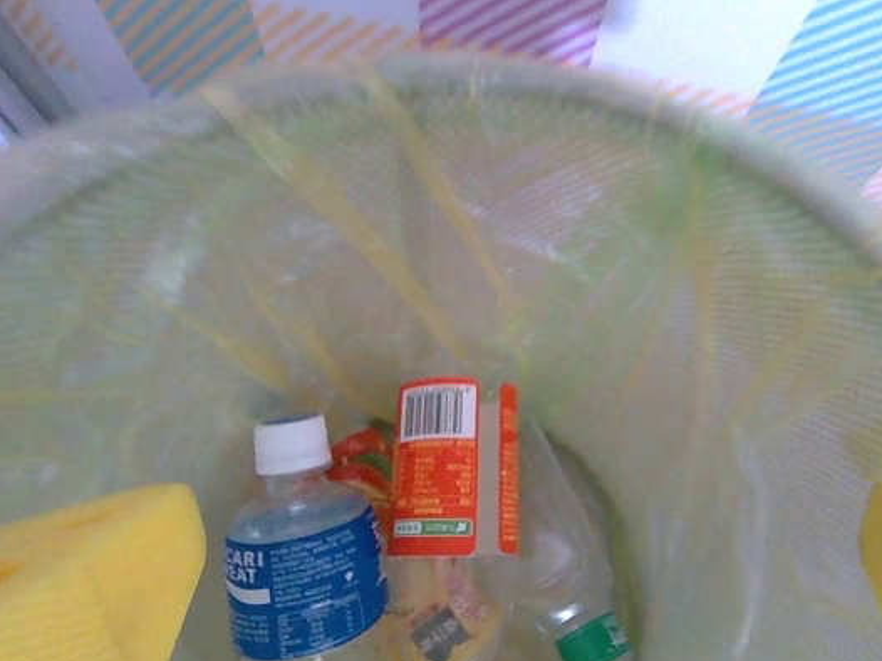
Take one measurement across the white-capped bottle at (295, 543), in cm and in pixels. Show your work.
Actual size: about 6.1 cm
Edge pixels: (225, 548), (379, 539)
Apparent size = sqrt((379 - 225)^2 + (548 - 539)^2) = 154 px
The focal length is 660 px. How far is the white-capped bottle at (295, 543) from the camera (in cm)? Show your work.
Depth = focal length * actual size / apparent size = 660 * 6.1 / 154 = 26.1 cm
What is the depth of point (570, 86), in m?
0.173
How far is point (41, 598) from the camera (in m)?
0.064
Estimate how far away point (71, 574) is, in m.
0.068
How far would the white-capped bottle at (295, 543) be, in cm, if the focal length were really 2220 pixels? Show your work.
Depth = focal length * actual size / apparent size = 2220 * 6.1 / 154 = 87.9 cm
